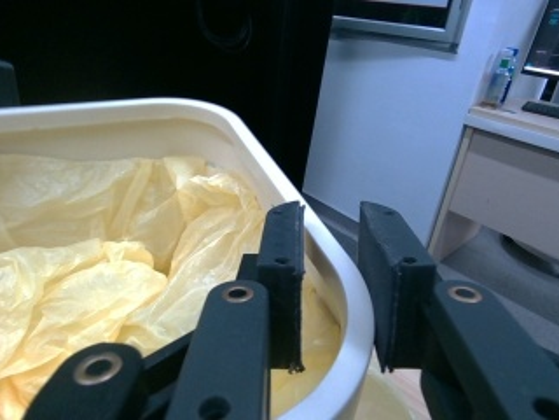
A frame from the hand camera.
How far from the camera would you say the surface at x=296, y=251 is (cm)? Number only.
8.5

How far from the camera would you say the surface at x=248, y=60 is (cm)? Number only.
158.9

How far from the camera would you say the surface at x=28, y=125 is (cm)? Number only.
18.9

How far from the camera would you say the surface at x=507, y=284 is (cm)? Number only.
159.0

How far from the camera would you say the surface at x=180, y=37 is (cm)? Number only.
137.5

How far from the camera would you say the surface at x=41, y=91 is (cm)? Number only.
116.9

